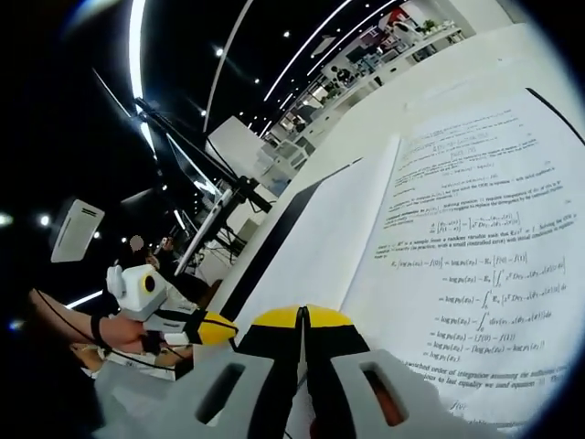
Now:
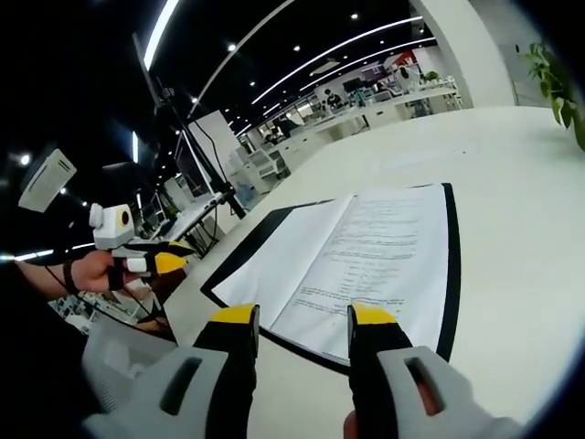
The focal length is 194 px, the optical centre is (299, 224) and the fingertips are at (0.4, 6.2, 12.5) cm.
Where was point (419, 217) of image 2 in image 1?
[528, 134]
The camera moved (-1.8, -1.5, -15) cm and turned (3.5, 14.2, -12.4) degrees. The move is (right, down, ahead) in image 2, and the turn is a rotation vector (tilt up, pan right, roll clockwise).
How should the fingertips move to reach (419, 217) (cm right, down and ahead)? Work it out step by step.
Same point in image 1: (528, 134)
Lens distortion: too large to triangulate
Depth by eye ~ 24.1 cm
Right of the camera ~ 17.1 cm
Down from the camera ~ -1.0 cm
Offset = (right, down, depth) - fingertips = (17.1, -1.0, 24.1) - (0.4, 6.2, 12.5) = (16.7, -7.2, 11.6) cm
Would closing now pinch that exact spot? no
